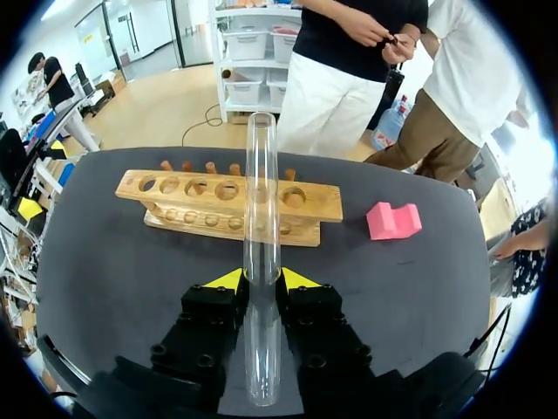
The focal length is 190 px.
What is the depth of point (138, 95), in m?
1.93
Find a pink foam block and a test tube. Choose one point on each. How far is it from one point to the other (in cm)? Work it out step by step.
Pink foam block: pixel (399, 223), depth ≈ 22.2 cm
Test tube: pixel (262, 261), depth ≈ 9.6 cm
Offset across the image ≈ 19.8 cm
Depth offset = 22.2 - 9.6 = 12.6 cm
Distance = √(offset across the image² + depth offset²) = √(19.8² + 12.6²) = 23.5 cm
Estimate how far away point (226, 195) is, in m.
0.17
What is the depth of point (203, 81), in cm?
195.1
